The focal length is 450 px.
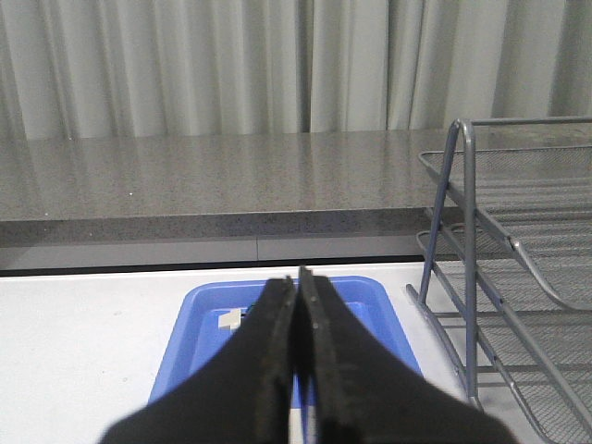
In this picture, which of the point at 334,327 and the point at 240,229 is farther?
the point at 240,229

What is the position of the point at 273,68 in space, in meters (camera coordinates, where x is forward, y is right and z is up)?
(1.186, -0.061, 0.346)

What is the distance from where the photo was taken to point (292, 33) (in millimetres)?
1126

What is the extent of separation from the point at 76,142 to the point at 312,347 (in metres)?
1.261

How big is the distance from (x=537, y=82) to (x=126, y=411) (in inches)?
48.46

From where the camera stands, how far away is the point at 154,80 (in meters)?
1.200

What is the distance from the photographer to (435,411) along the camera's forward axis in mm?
62

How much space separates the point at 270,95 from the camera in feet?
3.988

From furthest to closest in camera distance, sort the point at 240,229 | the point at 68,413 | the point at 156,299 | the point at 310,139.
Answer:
the point at 310,139
the point at 240,229
the point at 156,299
the point at 68,413

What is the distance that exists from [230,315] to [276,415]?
1.570 ft

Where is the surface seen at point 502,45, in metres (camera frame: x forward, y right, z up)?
(1.170, 0.527, 0.398)

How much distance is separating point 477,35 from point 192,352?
3.495 feet

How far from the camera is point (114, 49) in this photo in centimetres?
117.0

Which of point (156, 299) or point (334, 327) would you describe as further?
point (156, 299)

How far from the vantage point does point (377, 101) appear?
3.955 ft

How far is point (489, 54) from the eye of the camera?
1.178 metres

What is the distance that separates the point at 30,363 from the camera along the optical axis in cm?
53.0

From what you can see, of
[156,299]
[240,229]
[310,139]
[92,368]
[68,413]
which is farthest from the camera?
[310,139]

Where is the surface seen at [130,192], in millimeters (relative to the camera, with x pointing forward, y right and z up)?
(806, -294, 15)

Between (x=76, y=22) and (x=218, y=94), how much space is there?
1.259ft

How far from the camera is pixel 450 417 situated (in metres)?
0.061

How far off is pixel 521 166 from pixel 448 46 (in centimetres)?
69.9

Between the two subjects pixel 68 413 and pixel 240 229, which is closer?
pixel 68 413
